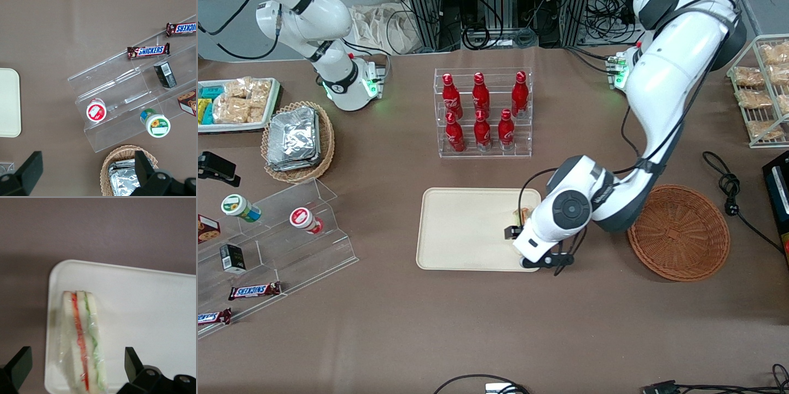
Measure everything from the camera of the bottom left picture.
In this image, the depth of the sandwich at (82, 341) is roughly 22.2 centimetres.
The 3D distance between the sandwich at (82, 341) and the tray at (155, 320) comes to 15.8 centimetres.
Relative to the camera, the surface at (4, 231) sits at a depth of 22.0 centimetres.
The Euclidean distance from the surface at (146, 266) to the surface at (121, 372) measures 21.9 centimetres.
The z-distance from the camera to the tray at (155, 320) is 30.7 centimetres.
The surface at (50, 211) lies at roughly 22.4 centimetres from the camera.
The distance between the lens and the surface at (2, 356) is 27.4 centimetres.
